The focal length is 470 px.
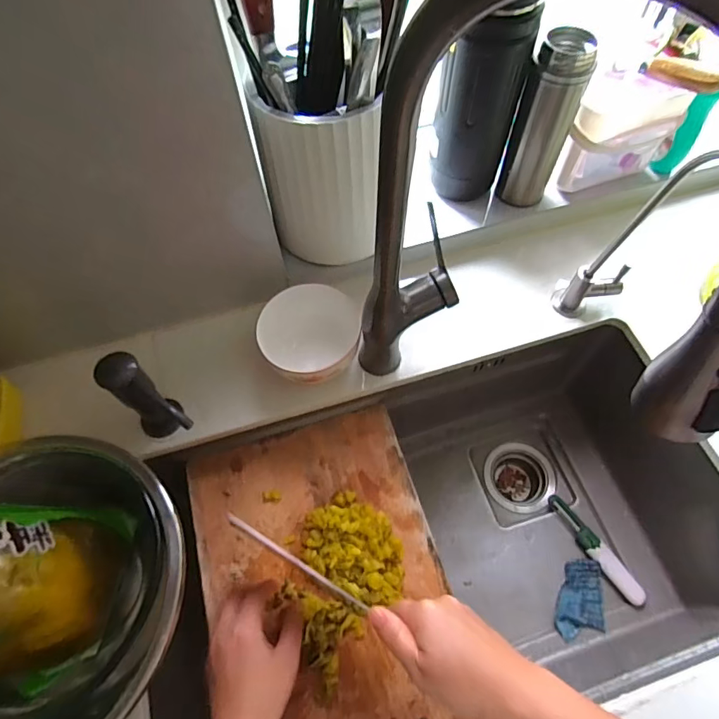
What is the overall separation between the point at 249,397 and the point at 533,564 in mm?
449

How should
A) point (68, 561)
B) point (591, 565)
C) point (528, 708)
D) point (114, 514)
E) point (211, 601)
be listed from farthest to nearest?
point (591, 565) → point (211, 601) → point (114, 514) → point (68, 561) → point (528, 708)

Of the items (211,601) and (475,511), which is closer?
(211,601)

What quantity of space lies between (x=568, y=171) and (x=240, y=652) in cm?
63.9

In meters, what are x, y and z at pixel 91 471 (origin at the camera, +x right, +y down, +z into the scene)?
(-0.289, 0.120, 0.502)

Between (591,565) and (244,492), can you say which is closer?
(244,492)

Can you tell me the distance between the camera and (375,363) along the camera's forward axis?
527 mm

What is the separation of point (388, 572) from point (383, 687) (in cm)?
10.1

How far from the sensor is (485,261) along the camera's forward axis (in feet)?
2.084

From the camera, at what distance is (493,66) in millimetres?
467

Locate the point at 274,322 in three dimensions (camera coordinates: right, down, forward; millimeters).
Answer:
(-96, -42, 524)

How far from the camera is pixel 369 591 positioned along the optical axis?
478 millimetres

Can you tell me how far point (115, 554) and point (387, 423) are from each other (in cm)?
31.1

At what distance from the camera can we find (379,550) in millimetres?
489

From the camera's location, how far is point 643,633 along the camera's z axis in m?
0.583

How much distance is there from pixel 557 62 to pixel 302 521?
1.801 ft

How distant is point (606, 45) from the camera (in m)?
0.532

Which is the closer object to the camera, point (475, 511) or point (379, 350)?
point (379, 350)

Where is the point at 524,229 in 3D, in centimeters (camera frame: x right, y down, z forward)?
(22.4, -17.7, 63.4)

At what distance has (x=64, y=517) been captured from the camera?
404 millimetres

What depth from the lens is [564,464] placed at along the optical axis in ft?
2.310

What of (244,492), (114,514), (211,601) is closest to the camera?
(114,514)

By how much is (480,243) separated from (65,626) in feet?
1.996
